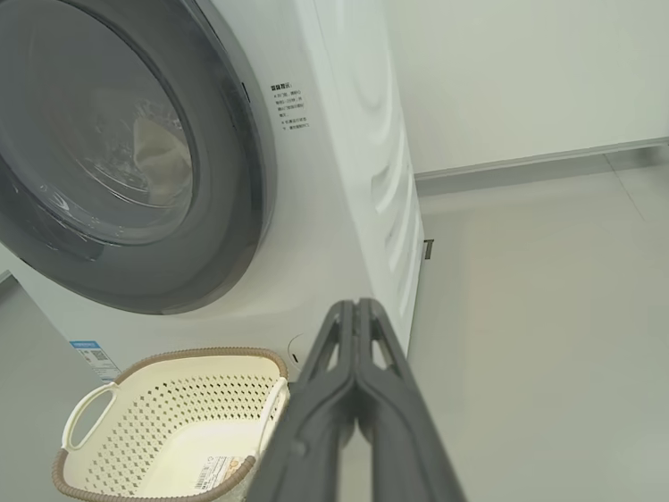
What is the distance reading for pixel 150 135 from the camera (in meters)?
0.631

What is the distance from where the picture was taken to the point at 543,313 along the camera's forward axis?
2.397 feet

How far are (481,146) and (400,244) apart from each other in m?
0.494

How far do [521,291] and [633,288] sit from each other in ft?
0.596

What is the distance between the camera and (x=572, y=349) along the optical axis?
65.3 cm

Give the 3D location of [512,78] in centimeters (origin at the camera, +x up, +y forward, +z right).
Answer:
(38.9, 97.9, 40.0)

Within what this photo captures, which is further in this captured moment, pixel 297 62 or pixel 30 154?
pixel 30 154

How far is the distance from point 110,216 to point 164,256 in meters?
0.134

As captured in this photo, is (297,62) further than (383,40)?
No

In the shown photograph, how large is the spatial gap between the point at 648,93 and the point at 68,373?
1.419 meters

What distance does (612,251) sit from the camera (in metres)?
0.812

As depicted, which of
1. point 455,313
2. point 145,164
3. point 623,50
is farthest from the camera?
point 623,50

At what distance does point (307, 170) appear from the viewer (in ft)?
1.595

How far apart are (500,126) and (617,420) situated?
0.717m

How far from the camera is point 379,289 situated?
0.576 metres

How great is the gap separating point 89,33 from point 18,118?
0.640 feet

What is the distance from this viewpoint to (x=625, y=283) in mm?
735

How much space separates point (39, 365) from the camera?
1.045 m

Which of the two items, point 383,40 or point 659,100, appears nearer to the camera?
point 383,40

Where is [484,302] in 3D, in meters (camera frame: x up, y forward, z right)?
(-0.094, 0.793, 0.273)

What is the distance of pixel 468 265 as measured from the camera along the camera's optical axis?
0.895m

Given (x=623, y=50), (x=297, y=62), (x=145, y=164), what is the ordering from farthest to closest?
(x=623, y=50) → (x=145, y=164) → (x=297, y=62)

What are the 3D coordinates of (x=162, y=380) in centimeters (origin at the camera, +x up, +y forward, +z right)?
(-20.2, 69.8, -26.6)
